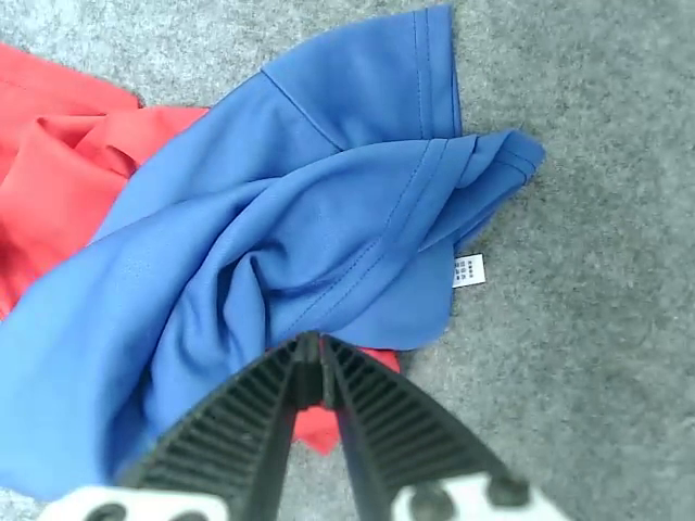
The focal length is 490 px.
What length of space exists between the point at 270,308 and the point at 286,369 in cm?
10.2

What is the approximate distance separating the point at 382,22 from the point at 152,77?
11.5cm

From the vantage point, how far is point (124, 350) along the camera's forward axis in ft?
0.60

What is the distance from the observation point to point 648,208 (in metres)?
0.25

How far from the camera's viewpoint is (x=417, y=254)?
21.5 cm

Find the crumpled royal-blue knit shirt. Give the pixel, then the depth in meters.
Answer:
(270,216), 0.197 meters

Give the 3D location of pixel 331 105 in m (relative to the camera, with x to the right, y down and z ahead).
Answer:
(-0.006, -0.072, 0.226)

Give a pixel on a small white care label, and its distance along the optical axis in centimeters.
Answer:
[469,269], 23.5 centimeters

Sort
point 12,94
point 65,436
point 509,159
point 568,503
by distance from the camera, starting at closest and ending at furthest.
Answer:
point 65,436 → point 509,159 → point 12,94 → point 568,503

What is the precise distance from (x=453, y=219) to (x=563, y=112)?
88mm

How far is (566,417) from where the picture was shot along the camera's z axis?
0.862 feet

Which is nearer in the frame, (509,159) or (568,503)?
(509,159)

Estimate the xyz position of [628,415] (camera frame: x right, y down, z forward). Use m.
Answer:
(0.151, 0.082, 0.262)

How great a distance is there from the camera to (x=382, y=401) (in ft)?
0.33

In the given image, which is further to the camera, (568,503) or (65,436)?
(568,503)

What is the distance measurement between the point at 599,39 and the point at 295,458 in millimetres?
264

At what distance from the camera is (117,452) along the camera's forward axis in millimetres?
192

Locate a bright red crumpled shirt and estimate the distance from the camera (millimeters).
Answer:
[55, 173], 222 millimeters

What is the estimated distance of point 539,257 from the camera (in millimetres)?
253

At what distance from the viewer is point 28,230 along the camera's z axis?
0.776 feet
